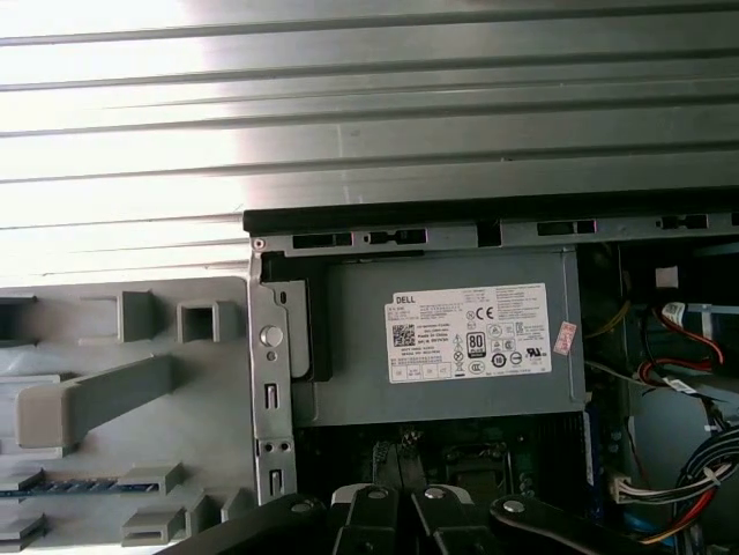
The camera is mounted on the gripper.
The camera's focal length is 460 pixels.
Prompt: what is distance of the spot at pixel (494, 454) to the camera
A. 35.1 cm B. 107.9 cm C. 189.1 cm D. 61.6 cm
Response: A

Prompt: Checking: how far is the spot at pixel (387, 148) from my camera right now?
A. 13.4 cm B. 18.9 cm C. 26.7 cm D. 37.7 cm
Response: D

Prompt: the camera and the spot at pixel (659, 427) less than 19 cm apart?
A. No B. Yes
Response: A

